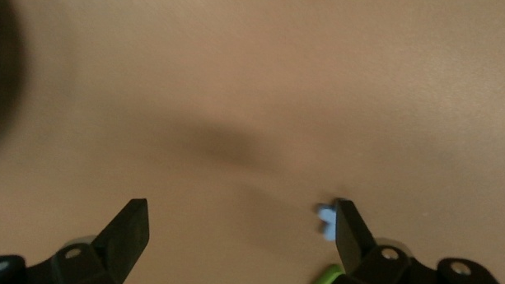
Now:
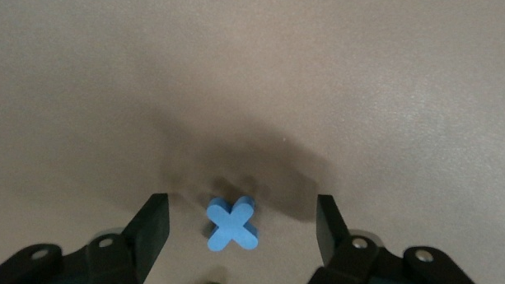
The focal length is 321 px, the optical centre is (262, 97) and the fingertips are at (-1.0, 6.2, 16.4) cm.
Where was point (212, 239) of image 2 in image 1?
[328, 233]
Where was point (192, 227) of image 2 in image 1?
[307, 227]
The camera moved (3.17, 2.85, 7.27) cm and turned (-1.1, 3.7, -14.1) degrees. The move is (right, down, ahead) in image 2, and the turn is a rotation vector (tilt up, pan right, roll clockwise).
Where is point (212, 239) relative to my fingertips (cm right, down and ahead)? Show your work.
Same point in image 1: (328, 233)
Lens distortion: small
Corrected for the turn = (328, 233) rotated by (1.1, -3.7, 14.1) degrees = (273, 234)
Parallax in x = 273 - 212 = 61 px
Pixels from centre = 273 - 262 = 11 px
Depth = (focal length × move right - pixels from centre × move ahead) / parallax = (321 × 3.17 - 11 × 7.27) / 61 = (1017.57 - 79.97) / 61 = 937.6 / 61 = 15.4 cm
Right of the camera = (x - centre x) × depth / focal length = (212 - 262) × 15.4 / 321 = -2.4 cm
Down from the camera = (y - centre y) × depth / focal length = (239 - 97) × 15.4 / 321 = 6.8 cm
Offset = (right, down, depth) - fingertips = (-2.4, 6.8, 15.4) - (-1.0, 6.2, 16.4) = (-1.4, 0.6, -1.0) cm
If I closed now, would that point be between the fingertips? yes
